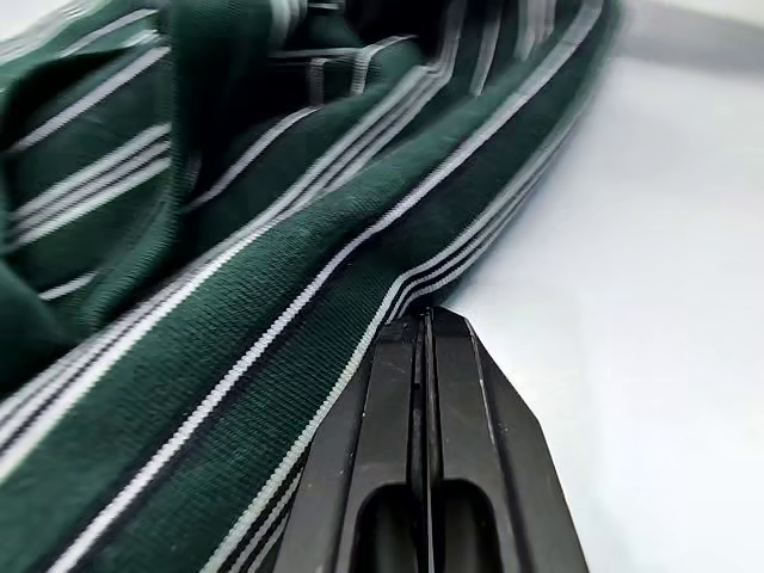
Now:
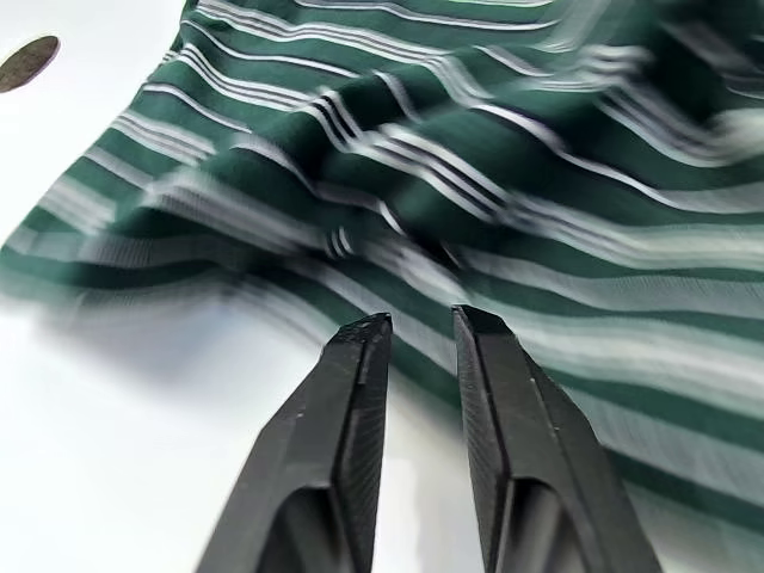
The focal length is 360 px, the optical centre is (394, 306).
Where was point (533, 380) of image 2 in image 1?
on the gripper
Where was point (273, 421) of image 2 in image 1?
on the gripper
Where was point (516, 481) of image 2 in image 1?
on the gripper
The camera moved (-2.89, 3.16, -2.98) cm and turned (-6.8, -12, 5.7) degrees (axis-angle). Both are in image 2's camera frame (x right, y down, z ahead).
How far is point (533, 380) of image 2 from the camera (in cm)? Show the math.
Match in image 1: it moves with the camera, so can't triangulate
Depth ~ 6.5 cm
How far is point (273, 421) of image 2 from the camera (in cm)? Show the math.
Match in image 1: it moves with the camera, so can't triangulate
Depth ~ 6.1 cm
